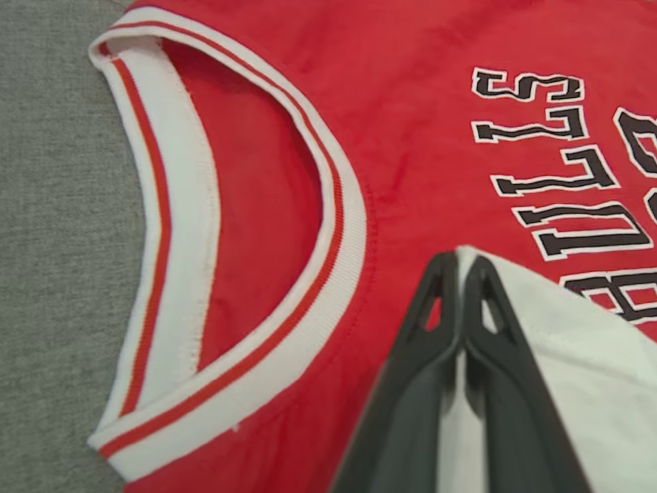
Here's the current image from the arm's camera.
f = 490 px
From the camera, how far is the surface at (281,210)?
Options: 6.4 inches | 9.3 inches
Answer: 6.4 inches
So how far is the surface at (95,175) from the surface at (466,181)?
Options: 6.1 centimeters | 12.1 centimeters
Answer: 12.1 centimeters
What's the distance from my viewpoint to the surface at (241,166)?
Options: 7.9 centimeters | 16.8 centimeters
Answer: 16.8 centimeters
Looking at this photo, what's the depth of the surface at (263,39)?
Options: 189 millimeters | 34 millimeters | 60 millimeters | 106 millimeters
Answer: 189 millimeters
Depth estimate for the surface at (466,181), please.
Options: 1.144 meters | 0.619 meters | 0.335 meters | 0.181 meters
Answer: 0.181 meters
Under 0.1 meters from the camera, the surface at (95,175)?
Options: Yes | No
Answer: No
